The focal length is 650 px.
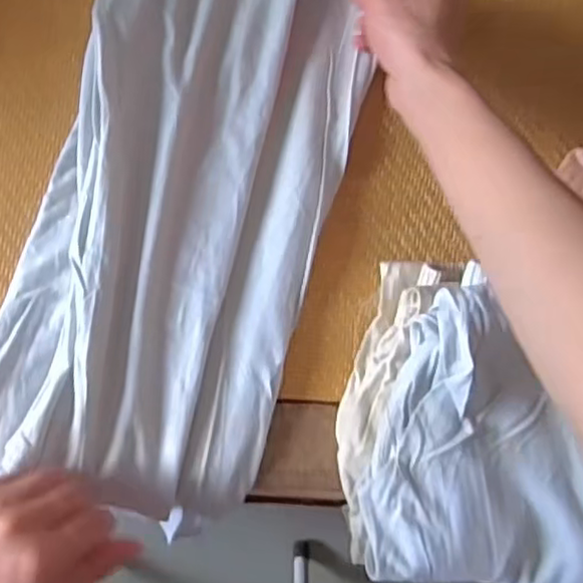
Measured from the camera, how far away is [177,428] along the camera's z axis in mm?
428

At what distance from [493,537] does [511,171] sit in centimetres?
23.8

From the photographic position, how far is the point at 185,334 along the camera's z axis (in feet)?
1.40

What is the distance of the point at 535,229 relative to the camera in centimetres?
32.0

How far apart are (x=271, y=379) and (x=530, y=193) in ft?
0.66

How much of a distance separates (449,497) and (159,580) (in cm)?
54.1

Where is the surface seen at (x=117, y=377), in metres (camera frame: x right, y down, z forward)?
(-0.114, 0.055, 0.418)

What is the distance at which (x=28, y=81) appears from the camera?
0.41 metres

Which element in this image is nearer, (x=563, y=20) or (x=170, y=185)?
(x=170, y=185)

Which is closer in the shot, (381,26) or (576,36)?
(381,26)

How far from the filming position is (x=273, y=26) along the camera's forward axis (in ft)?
1.44

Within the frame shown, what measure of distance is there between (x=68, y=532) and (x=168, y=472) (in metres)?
0.08

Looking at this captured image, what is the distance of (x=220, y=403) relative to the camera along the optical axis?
1.440 feet

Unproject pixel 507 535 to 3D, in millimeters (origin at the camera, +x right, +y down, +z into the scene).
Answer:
(127, 146, 450)

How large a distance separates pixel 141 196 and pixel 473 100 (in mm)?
207

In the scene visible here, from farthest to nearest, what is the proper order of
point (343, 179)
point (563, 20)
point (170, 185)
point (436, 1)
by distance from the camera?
point (563, 20), point (343, 179), point (170, 185), point (436, 1)

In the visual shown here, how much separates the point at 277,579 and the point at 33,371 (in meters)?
0.61

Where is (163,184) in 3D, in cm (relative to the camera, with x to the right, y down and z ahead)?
(-8.6, -7.1, 41.5)

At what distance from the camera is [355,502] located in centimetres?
45.1

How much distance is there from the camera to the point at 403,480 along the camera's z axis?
438 millimetres

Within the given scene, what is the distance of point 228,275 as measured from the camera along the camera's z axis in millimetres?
435

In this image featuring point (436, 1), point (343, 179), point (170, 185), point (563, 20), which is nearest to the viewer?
point (436, 1)
